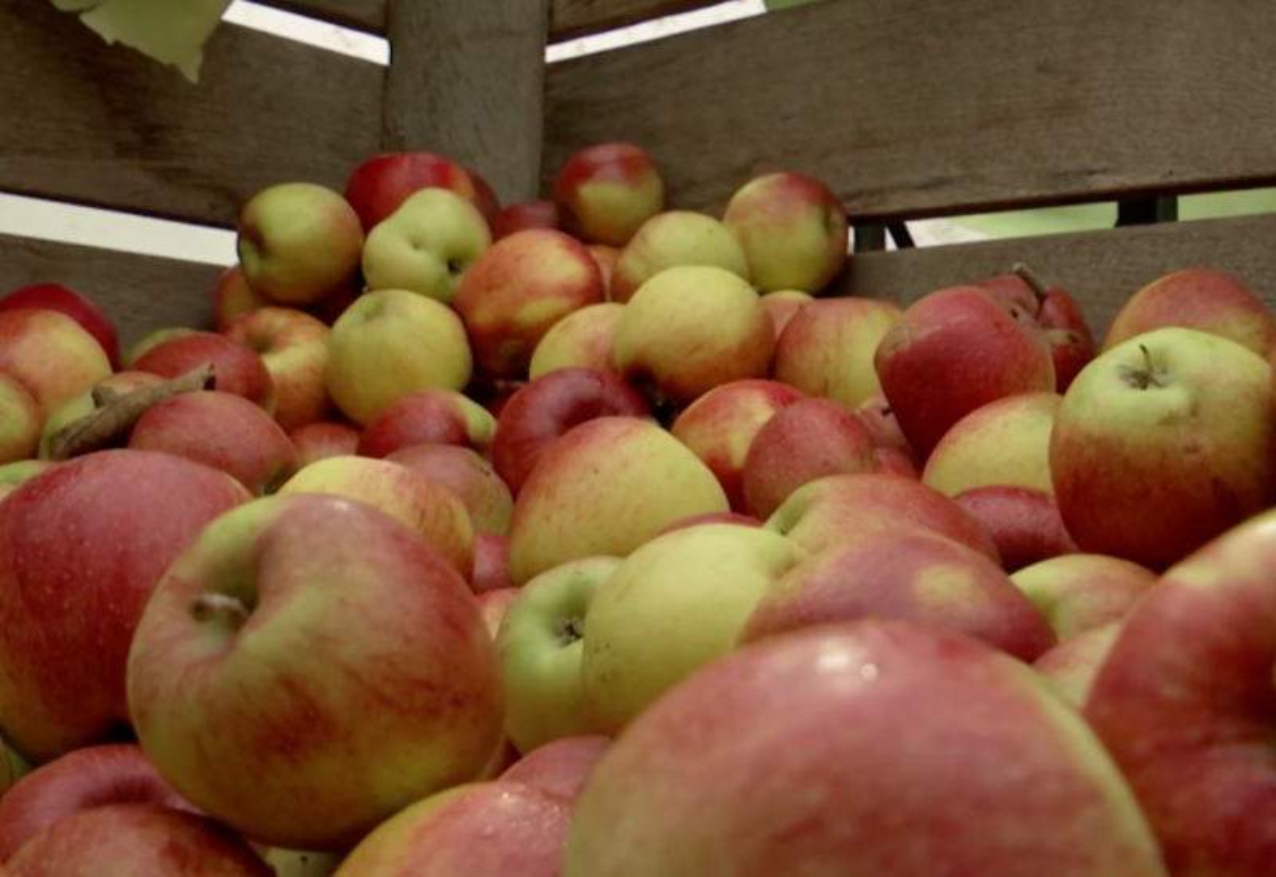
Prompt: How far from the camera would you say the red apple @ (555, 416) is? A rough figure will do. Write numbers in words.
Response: seventy-eight centimetres

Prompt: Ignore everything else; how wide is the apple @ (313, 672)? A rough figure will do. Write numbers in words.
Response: eight centimetres

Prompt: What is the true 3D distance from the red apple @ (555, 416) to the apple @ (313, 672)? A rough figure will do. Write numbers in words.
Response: thirty-two centimetres

